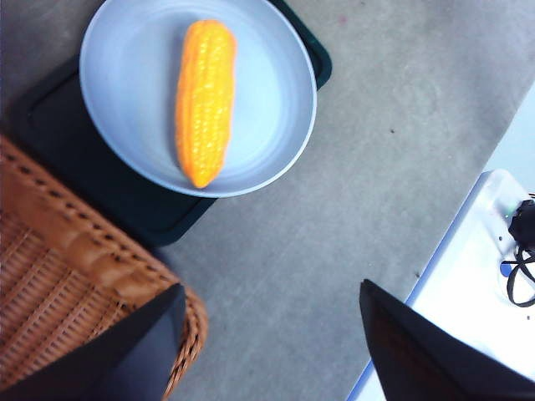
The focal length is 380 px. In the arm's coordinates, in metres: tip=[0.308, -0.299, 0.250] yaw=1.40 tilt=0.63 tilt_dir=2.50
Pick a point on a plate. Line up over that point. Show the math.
Plate: pixel (276, 100)
Going straight down, the gripper lands at: (193, 282)
Offset right in the picture ~ 0.072 m
Offset up in the picture ~ 0.175 m
Picture right, in the arm's axes = (cos(yaw), sin(yaw)) = (cos(1.40), sin(1.40)) = (0.170, 0.985)
Picture up, in the arm's axes = (-sin(yaw), cos(yaw)) = (-0.985, 0.170)
Move = offset right * picture right + offset up * picture up = 0.072 * (0.170, 0.985) + 0.175 * (-0.985, 0.170) = (-0.160, 0.101) m
New position = tip + move = (0.308, -0.299) + (-0.160, 0.101) = (0.148, -0.198) m
Distance to move = sqrt((-0.160)**2 + 0.101**2) = 0.189 m
Lined up before moving (within 0.02 m)? 0.189 >= 0.02, so no
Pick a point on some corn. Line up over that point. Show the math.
Corn: pixel (204, 100)
Going straight down, the gripper lands at: (193, 282)
Offset right in the picture ~ -0.004 m
Offset up in the picture ~ 0.144 m
Picture right, in the arm's axes = (cos(yaw), sin(yaw)) = (cos(1.40), sin(1.40)) = (0.170, 0.985)
Picture up, in the arm's axes = (-sin(yaw), cos(yaw)) = (-0.985, 0.170)
Move = offset right * picture right + offset up * picture up = -0.004 * (0.170, 0.985) + 0.144 * (-0.985, 0.170) = (-0.143, 0.021) m
New position = tip + move = (0.308, -0.299) + (-0.143, 0.021) = (0.165, -0.278) m
Distance to move = sqrt((-0.143)**2 + 0.021**2) = 0.145 m
Lined up before moving (within 0.02 m)? 0.145 >= 0.02, so no
